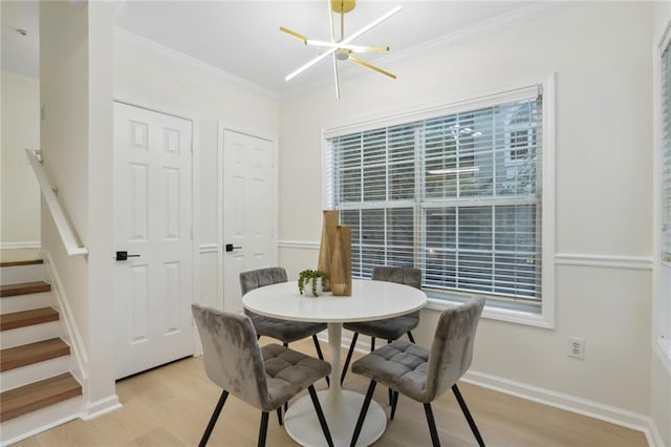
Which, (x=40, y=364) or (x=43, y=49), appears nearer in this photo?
(x=40, y=364)

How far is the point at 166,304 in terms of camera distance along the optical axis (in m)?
2.87

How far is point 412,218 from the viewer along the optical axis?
2.98 metres

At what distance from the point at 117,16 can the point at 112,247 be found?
5.54ft

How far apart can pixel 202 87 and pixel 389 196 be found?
2.07 m

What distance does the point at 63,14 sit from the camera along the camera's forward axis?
7.72 ft

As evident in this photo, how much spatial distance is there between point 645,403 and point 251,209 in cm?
343

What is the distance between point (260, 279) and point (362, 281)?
791 mm

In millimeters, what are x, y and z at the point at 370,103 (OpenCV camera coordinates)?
(338, -1156, 3180)

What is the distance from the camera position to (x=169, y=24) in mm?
2518

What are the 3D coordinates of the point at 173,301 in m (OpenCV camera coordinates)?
(-1.43, 0.69, 2.93)

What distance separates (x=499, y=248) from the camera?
8.21 ft

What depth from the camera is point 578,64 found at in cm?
215

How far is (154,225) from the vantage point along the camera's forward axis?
2.79m

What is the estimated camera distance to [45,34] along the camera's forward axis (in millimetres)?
2629

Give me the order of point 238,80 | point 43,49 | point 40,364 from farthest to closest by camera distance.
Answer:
point 238,80, point 43,49, point 40,364

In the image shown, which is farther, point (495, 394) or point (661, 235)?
point (495, 394)

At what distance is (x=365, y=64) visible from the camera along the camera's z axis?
2.16 metres

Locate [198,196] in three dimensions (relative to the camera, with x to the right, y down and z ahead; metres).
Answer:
(-1.28, -0.25, 3.09)

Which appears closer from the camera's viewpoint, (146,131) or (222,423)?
(222,423)

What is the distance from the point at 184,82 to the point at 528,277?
3.32 m

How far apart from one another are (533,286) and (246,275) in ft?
6.85

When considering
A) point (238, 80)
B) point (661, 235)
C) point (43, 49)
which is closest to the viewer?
point (661, 235)
